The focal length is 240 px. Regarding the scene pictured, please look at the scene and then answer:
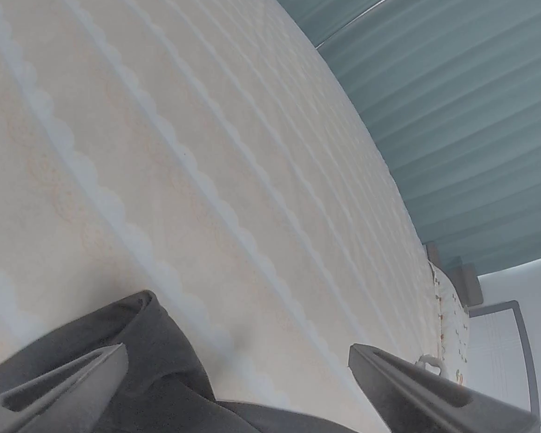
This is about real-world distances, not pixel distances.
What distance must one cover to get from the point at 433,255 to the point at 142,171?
166.6 cm

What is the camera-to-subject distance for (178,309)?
0.14 meters

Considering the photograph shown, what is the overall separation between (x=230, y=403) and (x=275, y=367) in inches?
2.22

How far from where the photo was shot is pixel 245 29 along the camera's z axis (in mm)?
395

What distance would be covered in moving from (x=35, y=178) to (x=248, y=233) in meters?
0.16

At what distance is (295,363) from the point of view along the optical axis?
196 mm

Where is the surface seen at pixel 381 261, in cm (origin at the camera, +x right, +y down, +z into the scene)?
(23.1, 8.9, 47.9)

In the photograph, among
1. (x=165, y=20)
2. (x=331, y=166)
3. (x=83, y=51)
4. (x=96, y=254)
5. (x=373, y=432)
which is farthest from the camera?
(x=331, y=166)

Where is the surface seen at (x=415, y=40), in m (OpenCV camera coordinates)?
(0.728, -0.857, 0.957)

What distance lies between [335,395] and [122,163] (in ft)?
0.99

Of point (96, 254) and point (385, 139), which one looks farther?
point (385, 139)

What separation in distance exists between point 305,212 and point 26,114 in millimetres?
280

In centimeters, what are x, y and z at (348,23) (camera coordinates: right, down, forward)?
(42.0, -96.9, 102.4)

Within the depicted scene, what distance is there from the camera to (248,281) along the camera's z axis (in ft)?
0.61

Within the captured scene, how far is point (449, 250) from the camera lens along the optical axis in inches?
55.19

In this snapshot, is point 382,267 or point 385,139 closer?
point 382,267

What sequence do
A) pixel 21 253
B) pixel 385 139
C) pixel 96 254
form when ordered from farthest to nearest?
pixel 385 139
pixel 96 254
pixel 21 253

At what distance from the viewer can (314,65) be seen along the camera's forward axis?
27.27 inches

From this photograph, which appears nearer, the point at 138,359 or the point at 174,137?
the point at 138,359

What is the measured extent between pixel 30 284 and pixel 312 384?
0.787 feet

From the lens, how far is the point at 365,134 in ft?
2.85

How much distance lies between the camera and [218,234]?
18.1 centimetres

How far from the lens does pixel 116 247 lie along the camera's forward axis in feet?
0.39
